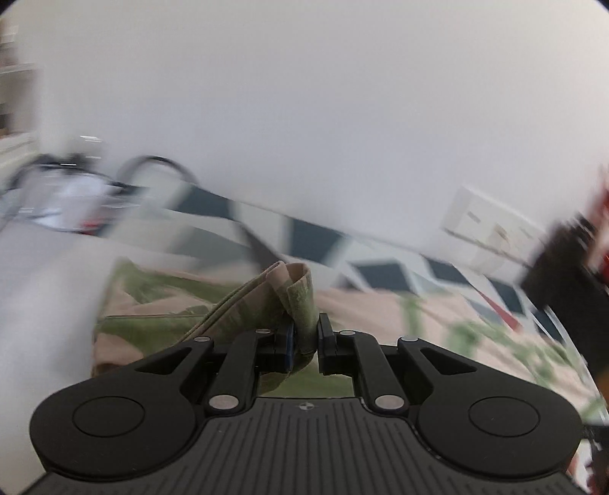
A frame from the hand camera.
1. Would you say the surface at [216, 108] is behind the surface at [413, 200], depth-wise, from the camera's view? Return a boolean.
false
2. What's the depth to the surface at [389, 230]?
~49.8 centimetres
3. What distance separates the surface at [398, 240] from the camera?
~50.7 centimetres
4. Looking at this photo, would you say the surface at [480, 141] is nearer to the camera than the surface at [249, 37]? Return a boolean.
false
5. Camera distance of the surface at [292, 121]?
~41.4 centimetres
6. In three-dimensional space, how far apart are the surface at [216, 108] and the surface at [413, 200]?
~37.3 centimetres
